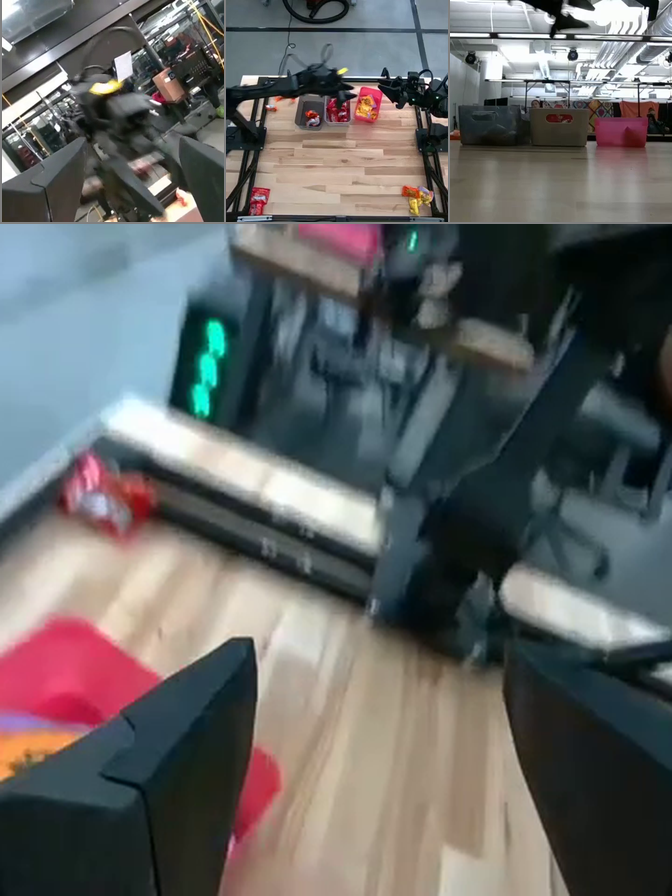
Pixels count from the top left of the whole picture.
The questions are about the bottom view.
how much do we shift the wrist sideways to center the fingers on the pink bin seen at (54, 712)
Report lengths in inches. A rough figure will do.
left by 8 inches
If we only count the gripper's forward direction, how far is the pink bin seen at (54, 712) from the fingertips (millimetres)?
258 millimetres
